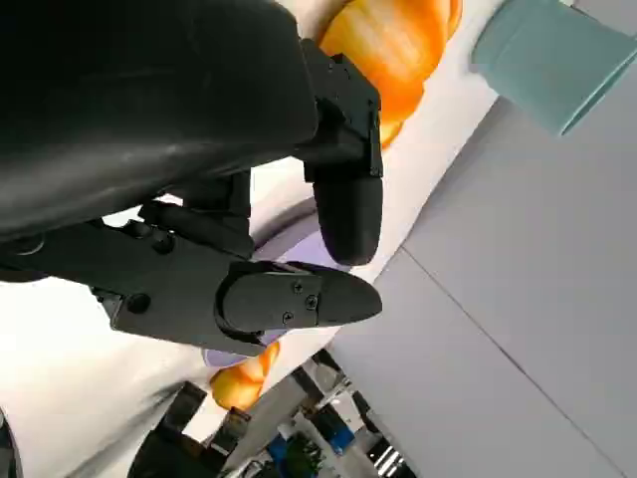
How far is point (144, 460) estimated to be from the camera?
0.374 meters

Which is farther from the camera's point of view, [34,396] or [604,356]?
[604,356]

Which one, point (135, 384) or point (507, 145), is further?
point (507, 145)

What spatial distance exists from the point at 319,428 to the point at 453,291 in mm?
2582

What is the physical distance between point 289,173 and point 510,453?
1.959ft

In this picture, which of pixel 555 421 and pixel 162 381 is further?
pixel 555 421

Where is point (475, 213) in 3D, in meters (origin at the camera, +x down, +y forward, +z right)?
(-0.035, 0.506, 0.196)

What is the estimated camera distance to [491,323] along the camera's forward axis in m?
0.547

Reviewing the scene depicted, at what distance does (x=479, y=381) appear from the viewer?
0.596 m

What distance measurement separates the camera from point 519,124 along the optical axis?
43.3cm

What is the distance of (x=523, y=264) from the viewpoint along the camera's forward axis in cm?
48.5

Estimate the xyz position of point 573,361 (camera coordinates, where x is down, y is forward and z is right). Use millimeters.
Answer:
(152, 483, 311)

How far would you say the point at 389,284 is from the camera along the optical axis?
655 mm

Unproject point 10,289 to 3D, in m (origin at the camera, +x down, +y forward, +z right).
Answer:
(0.021, 0.167, -0.135)

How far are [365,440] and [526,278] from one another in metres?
2.763

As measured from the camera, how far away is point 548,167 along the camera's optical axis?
42.8 cm

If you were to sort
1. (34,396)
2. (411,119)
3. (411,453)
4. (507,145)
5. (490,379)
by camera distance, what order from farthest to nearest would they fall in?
(411,453) > (490,379) > (507,145) > (411,119) > (34,396)

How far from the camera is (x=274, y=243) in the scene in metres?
0.283

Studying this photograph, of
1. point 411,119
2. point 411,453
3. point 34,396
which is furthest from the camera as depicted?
point 411,453

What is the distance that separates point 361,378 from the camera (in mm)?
796

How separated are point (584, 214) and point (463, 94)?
19.4 cm

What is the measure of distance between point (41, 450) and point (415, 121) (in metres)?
0.398

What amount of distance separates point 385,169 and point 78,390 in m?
0.301
